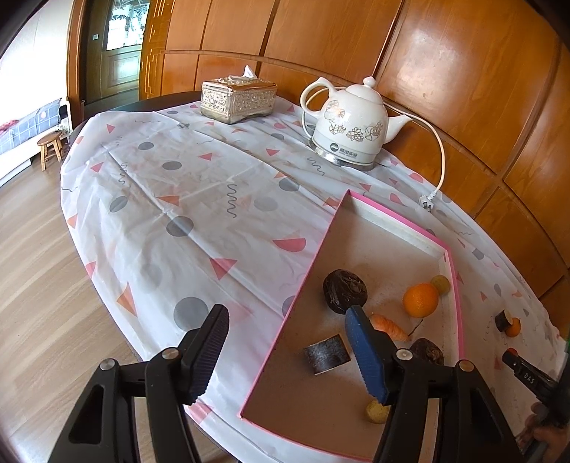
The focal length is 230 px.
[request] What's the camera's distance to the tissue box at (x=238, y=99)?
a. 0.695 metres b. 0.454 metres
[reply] b.
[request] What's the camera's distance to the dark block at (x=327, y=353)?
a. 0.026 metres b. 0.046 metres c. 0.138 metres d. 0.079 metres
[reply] c.
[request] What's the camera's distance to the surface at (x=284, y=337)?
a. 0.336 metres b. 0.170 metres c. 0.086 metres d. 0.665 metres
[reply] b.
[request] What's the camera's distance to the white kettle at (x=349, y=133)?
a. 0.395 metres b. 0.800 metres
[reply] a.
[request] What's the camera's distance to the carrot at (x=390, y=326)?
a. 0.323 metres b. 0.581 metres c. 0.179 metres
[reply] c.
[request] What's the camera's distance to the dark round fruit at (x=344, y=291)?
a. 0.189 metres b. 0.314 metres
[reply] a.
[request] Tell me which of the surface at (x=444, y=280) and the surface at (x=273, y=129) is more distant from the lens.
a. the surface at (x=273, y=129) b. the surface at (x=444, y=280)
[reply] a.
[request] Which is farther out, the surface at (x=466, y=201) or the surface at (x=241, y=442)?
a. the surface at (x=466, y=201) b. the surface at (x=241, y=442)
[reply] a.
